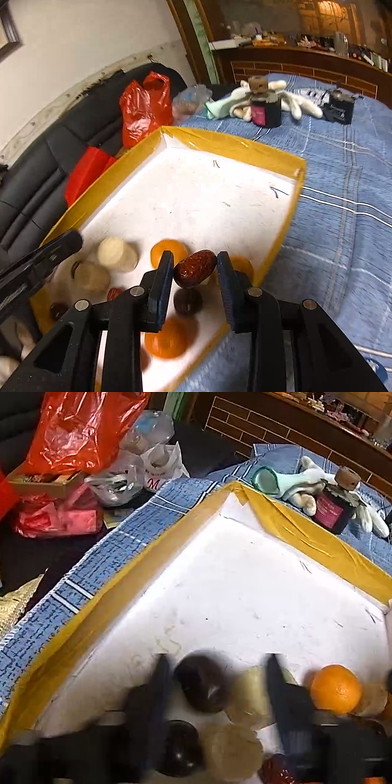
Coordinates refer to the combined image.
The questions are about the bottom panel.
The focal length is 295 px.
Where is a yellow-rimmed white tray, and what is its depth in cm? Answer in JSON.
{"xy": [315, 545], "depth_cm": 29.1}
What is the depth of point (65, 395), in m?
0.55
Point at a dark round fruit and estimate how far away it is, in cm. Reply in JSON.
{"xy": [203, 686], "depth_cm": 14.8}
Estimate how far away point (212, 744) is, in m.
0.12
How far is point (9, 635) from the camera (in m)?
0.13
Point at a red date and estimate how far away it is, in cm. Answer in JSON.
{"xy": [282, 781], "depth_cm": 12.6}
